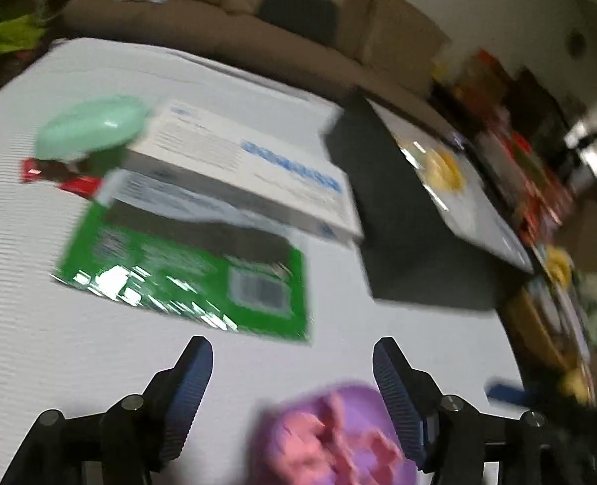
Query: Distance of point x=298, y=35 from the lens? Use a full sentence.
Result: From the viewpoint of this photo, point x=298, y=35 is 1.141 metres away.
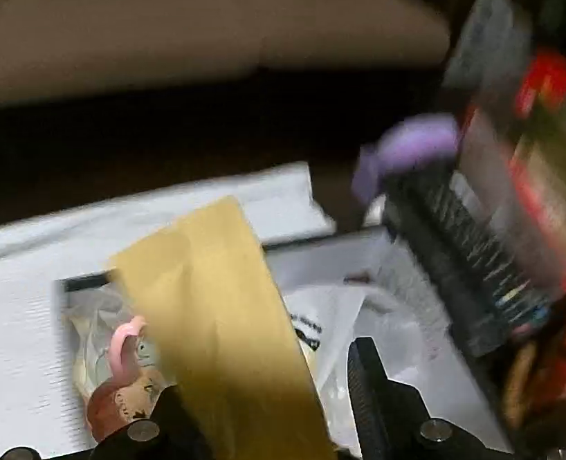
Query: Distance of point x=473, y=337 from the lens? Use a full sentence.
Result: From the viewpoint of this photo, point x=473, y=337 is 0.314 metres away.
